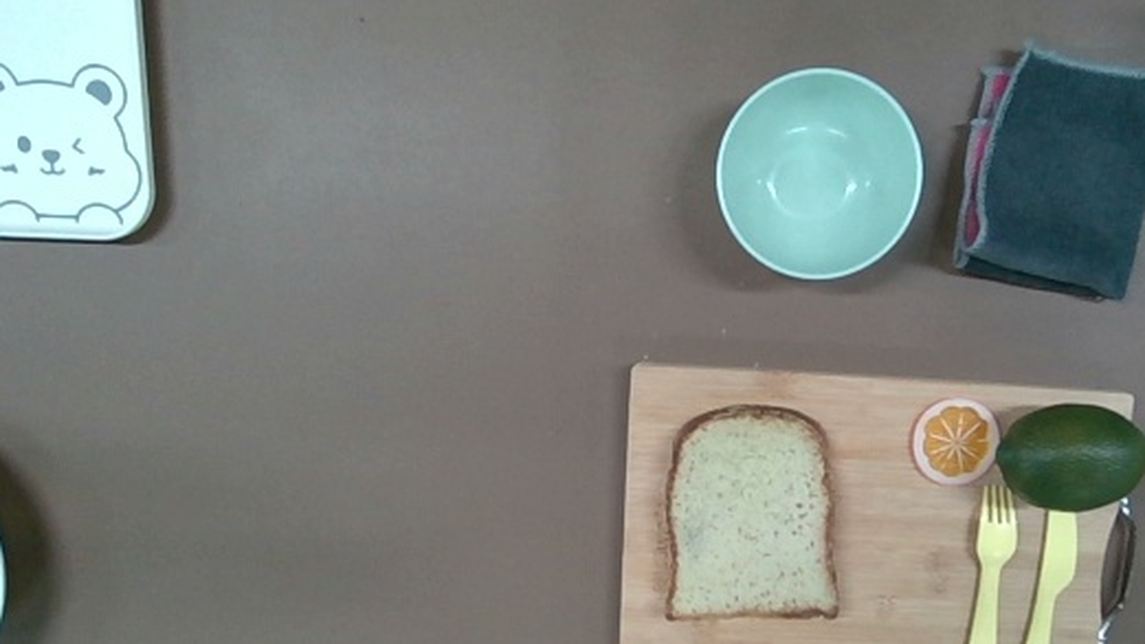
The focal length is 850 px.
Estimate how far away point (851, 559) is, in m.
0.576
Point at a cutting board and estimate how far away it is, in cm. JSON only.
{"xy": [902, 535], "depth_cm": 57.1}
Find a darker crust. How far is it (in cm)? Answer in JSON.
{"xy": [757, 412], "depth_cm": 56.0}
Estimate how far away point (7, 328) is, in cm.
57.8
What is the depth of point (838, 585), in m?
0.579
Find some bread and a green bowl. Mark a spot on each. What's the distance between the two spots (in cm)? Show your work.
Bread: at (746, 484), depth ≈ 56.8 cm
Green bowl: at (820, 170), depth ≈ 53.3 cm
Offset in the image plane ≈ 20.5 cm
Depth offset = 56.8 − 53.3 = 3.5 cm
Total distance = √(offset in the image plane² + depth offset²) = √(20.5² + 3.5²) = 20.8 cm
